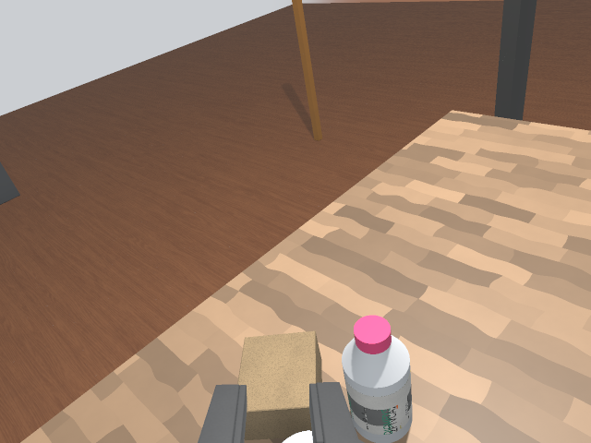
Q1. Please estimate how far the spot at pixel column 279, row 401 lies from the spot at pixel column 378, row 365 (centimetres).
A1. 11 cm

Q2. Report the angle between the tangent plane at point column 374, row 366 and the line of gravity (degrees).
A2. 33°

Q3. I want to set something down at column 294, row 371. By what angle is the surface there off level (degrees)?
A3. 0°

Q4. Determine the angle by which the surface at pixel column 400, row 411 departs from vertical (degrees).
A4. 0°

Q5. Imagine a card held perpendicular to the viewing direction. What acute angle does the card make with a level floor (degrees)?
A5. 56°

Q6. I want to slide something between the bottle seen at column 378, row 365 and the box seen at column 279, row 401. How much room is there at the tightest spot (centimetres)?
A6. 3 cm

